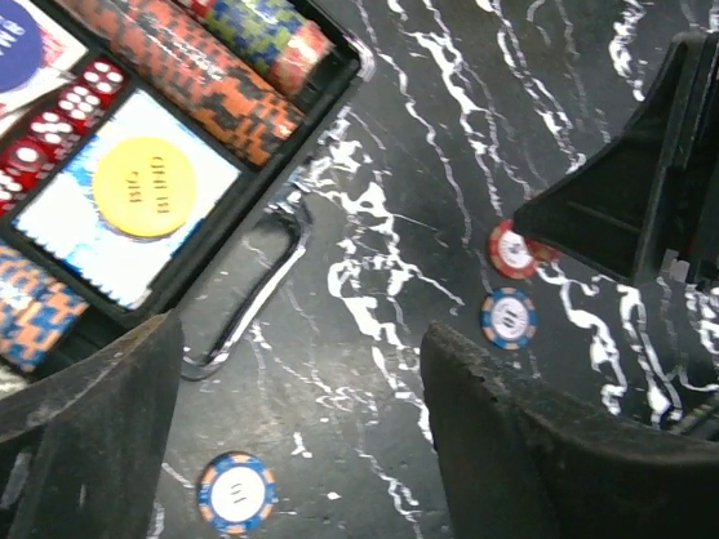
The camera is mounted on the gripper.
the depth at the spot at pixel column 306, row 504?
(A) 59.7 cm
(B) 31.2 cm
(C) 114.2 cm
(B)
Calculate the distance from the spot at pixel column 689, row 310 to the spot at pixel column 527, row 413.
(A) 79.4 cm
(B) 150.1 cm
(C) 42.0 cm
(C)
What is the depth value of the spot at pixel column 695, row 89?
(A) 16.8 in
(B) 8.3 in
(B)
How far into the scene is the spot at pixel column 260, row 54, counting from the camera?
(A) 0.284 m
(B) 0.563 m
(A)
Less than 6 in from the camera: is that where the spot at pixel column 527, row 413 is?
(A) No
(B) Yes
(B)
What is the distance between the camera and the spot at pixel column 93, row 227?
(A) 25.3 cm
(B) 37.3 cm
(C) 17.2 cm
(A)
